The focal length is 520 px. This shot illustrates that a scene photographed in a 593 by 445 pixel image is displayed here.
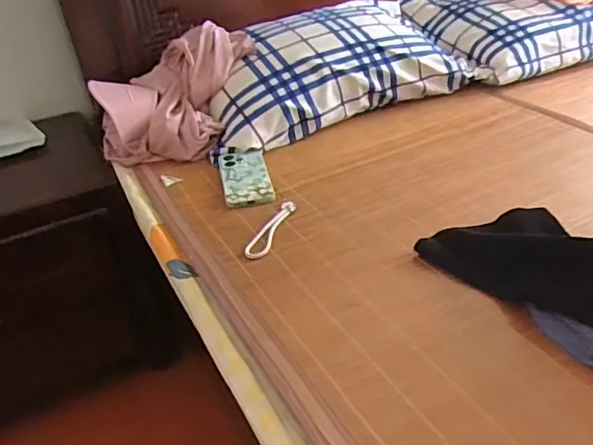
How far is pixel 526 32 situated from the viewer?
1121 millimetres

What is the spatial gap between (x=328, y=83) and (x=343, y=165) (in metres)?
0.186

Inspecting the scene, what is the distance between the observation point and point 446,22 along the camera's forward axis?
1233mm

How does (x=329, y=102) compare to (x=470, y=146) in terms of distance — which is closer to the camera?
(x=470, y=146)

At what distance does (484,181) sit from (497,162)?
2.63 inches

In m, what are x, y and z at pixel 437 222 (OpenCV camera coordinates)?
(0.197, 0.001, 0.728)

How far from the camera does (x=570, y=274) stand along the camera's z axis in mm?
623

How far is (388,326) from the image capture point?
1.884 feet

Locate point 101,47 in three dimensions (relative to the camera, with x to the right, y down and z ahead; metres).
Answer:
(-0.406, -0.365, 1.083)

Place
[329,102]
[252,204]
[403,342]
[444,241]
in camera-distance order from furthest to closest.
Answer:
1. [329,102]
2. [252,204]
3. [444,241]
4. [403,342]

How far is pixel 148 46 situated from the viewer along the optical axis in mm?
1090

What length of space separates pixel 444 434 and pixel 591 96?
2.902 feet

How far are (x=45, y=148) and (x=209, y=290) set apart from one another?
2.242 ft

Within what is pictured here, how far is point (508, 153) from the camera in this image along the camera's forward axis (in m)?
0.869

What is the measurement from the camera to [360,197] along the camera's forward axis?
2.577 feet

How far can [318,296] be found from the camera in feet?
2.015

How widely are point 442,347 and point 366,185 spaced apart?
32.7 cm

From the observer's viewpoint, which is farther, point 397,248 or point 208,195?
point 208,195

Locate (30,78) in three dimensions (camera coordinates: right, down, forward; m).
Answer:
(-0.646, -0.349, 1.263)

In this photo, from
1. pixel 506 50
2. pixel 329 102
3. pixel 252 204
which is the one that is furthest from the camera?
pixel 506 50

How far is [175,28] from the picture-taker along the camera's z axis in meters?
1.107

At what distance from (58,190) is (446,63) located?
0.849 meters

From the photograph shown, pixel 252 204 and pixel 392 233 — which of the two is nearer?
pixel 392 233
